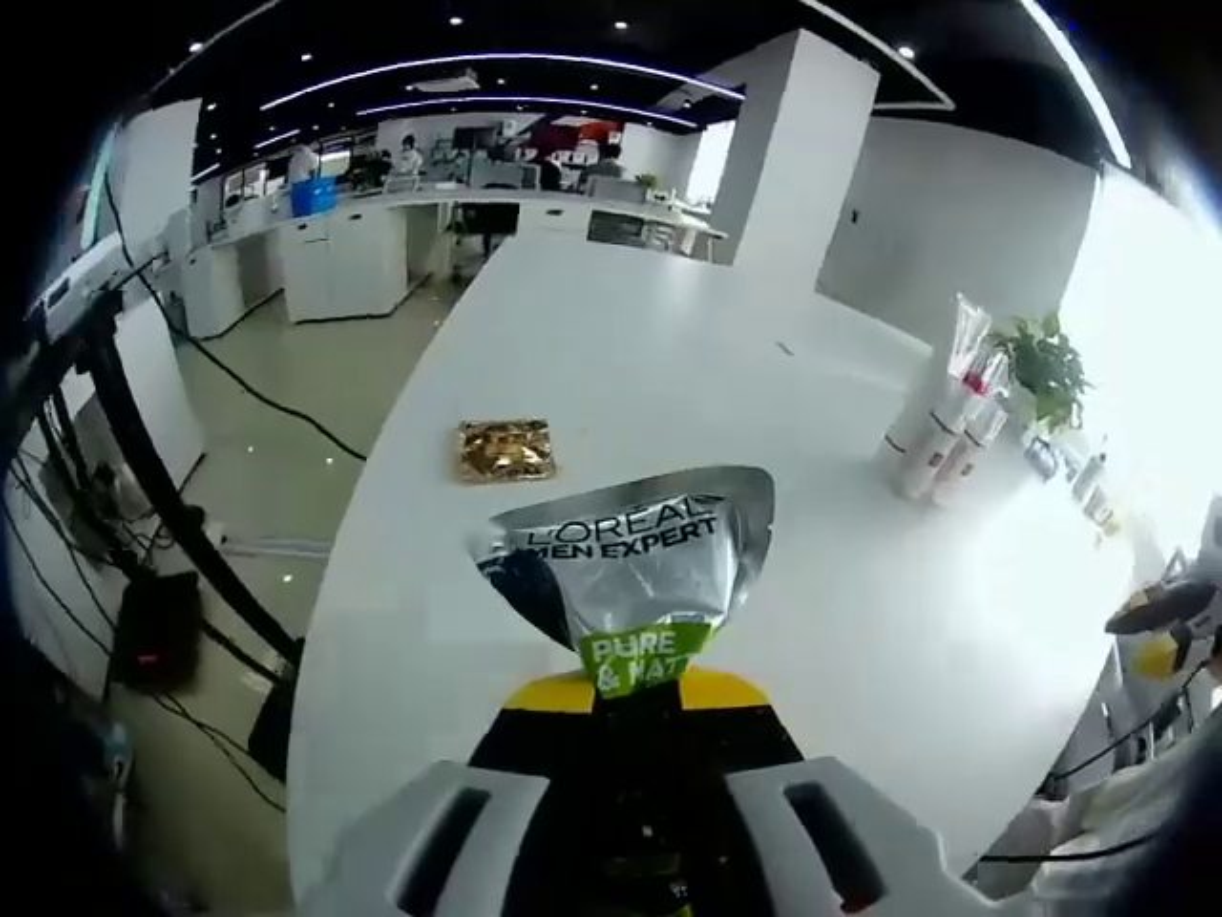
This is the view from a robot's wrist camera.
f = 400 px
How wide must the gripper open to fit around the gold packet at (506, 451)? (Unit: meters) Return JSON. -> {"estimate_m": 0.061}
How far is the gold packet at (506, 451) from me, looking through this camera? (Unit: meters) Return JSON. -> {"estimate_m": 0.243}
